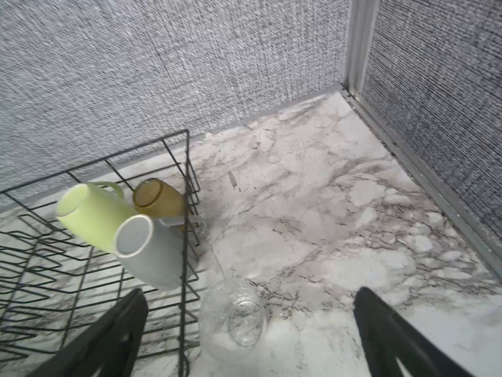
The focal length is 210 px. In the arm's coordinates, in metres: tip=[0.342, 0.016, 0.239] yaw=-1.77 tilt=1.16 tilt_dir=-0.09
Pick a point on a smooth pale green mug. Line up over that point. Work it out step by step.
Smooth pale green mug: at (93, 211)
Going straight down, the gripper lands at: (289, 339)
Offset right in the picture ≈ -0.261 m
Offset up in the picture ≈ 0.146 m
Picture right, in the arm's axes = (cos(yaw), sin(yaw)) = (cos(-1.77), sin(-1.77)) = (-0.198, -0.980)
Picture up, in the arm's axes = (-sin(yaw), cos(yaw)) = (0.980, -0.198)
Move = offset right · picture right + offset up · picture up = -0.261 · (-0.198, -0.980) + 0.146 · (0.980, -0.198) = (0.195, 0.227) m
Target = tip + move = (0.342, 0.016) + (0.195, 0.227) = (0.537, 0.243) m
Distance to move = √(0.195² + 0.227²) = 0.299 m
Already lined up (within 0.02 m)? 0.299 ≥ 0.02, so no
